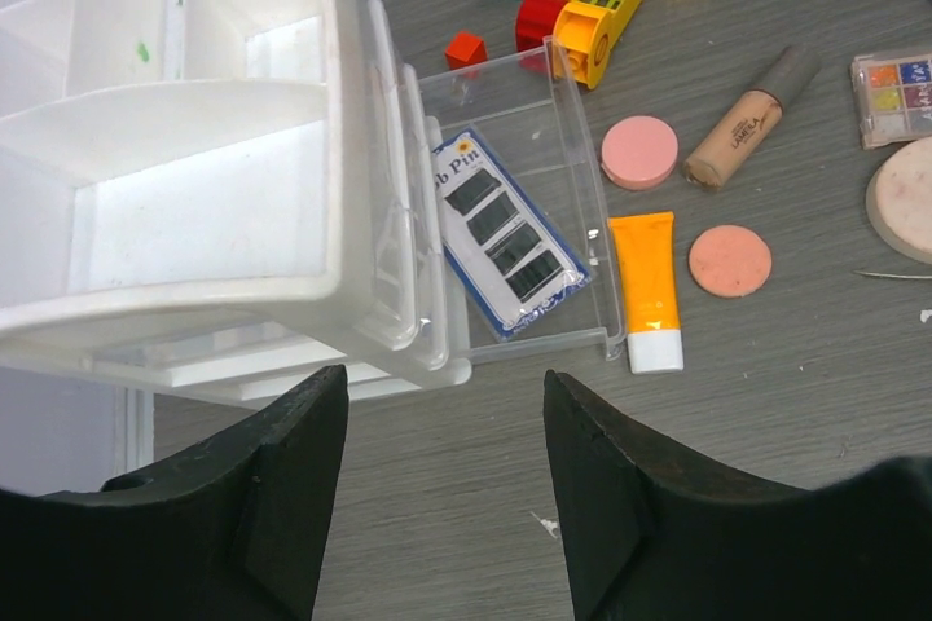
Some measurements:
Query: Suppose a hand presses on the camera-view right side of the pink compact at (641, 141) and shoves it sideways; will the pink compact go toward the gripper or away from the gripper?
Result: Toward the gripper
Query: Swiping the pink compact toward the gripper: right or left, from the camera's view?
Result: Left
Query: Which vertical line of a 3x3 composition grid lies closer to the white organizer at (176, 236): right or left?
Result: Left
